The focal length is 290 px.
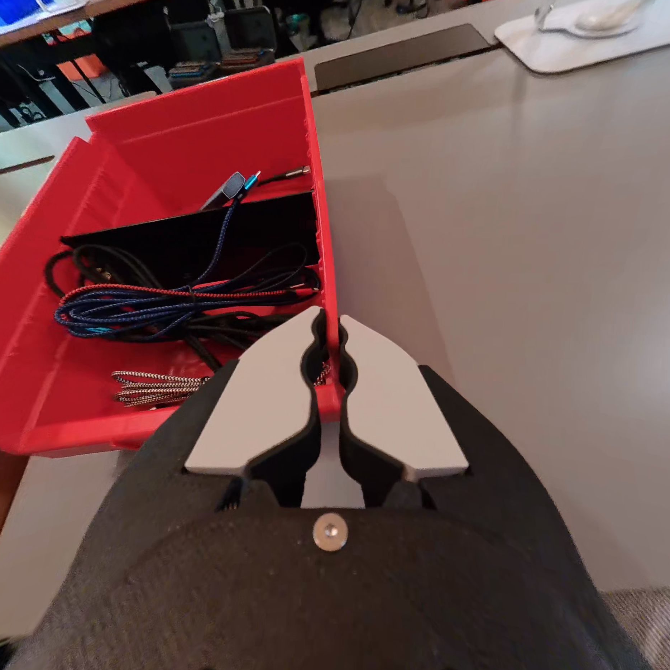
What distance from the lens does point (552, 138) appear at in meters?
0.301

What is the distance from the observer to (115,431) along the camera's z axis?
0.155 m

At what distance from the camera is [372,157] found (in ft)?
1.114

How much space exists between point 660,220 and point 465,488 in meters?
0.317

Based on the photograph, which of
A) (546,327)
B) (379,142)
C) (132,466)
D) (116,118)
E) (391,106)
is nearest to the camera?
(132,466)

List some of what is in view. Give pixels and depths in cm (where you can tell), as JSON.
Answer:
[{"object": "red bin", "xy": [200, 140], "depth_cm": 29.0}, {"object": "black divider", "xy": [192, 233], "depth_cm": 22.3}, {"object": "grey table", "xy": [513, 289], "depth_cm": 22.7}, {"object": "blue-tipped plug", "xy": [252, 179], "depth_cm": 22.2}, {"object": "grey adapter", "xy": [226, 188], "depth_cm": 21.2}, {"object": "blue braided cable", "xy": [140, 311]}]

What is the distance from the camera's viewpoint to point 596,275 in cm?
22.0

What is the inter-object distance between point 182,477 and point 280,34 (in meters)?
2.233

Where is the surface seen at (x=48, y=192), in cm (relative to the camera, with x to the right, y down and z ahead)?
(-21.4, -10.5, 21.7)

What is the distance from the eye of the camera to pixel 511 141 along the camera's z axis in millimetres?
310

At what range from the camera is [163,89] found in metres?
1.882

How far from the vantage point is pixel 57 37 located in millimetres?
1296

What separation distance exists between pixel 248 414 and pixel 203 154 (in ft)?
1.069

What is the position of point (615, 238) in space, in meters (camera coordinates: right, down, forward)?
(0.226, -0.077, 0.232)

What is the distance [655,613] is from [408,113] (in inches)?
20.19

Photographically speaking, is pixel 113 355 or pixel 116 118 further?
pixel 116 118

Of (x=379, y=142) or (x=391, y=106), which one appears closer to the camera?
(x=379, y=142)

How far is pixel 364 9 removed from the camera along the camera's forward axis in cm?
255.7
